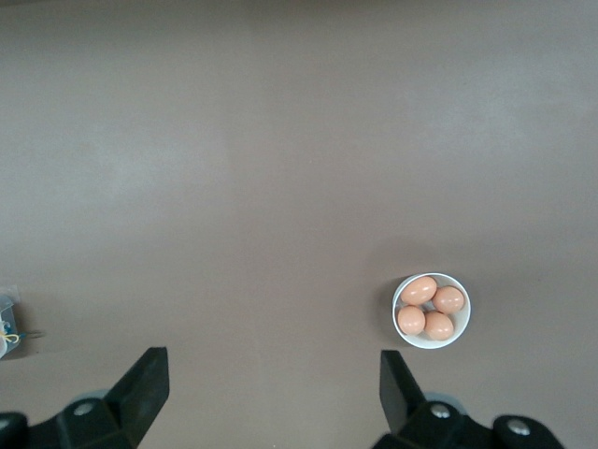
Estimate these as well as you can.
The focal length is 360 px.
If I drew a straight line from point (326, 181) to point (322, 141), how long would it be? In cm, please. Return JSON. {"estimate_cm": 6.0}
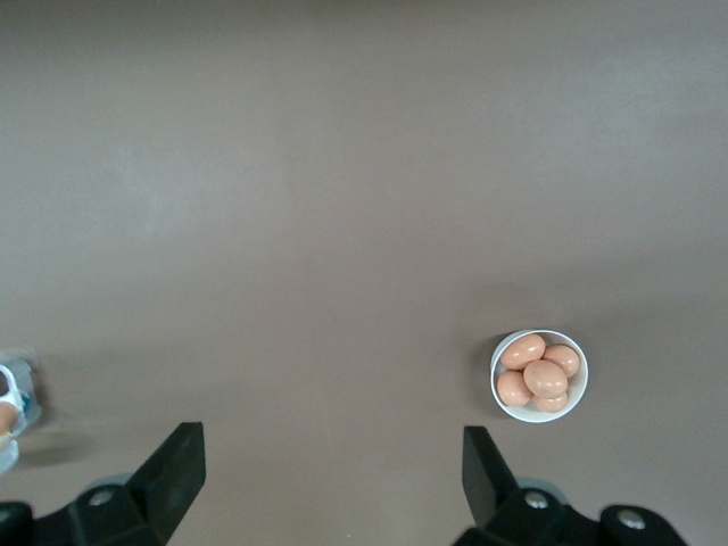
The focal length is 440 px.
If I drew a straight line from point (254, 59) to point (283, 184), how long would it be? In cm, please. Return JSON. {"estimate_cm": 15.2}
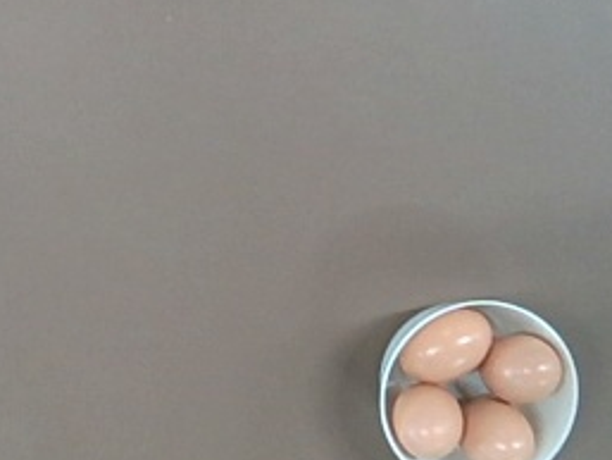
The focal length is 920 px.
If I drew a straight line from point (603, 115) to point (506, 442), how long would it be? In cm, please. Return JSON. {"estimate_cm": 20.8}
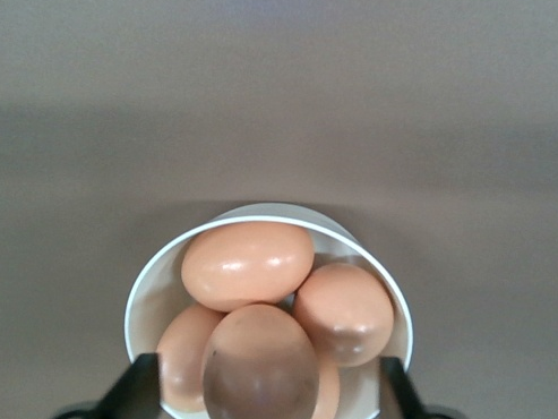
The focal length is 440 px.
If I drew a straight line from point (49, 318) to point (139, 111), how long would it be? In cm, please. Return JSON. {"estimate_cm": 12.9}
